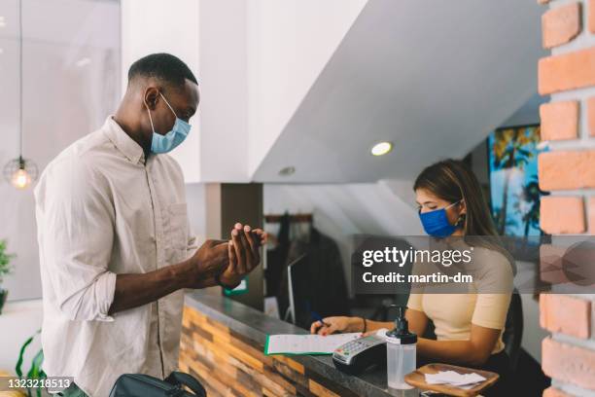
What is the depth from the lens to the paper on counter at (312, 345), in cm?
173.3
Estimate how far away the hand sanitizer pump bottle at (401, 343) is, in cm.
133.6
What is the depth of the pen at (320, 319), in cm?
185.7
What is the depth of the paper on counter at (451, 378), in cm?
121.4
